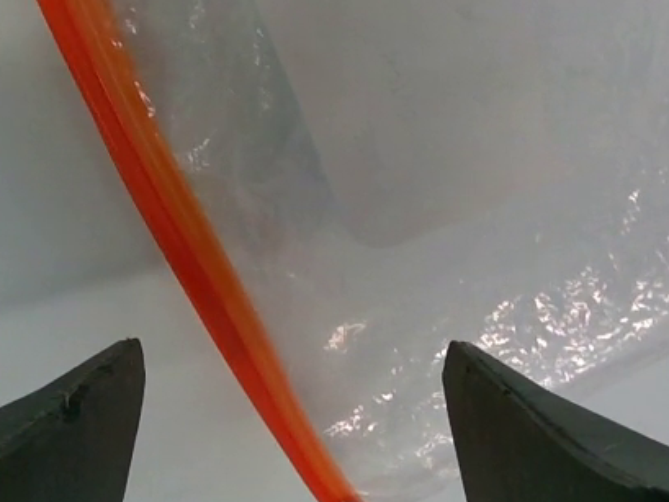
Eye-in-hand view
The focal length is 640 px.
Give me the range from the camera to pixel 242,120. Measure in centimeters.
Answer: 16.8 cm
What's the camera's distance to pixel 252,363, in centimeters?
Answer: 17.8 cm
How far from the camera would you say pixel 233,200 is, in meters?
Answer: 0.179 m
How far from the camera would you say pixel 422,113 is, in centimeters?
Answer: 18.9 cm
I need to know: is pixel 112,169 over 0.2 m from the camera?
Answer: no
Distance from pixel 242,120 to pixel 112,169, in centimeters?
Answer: 3.6 cm
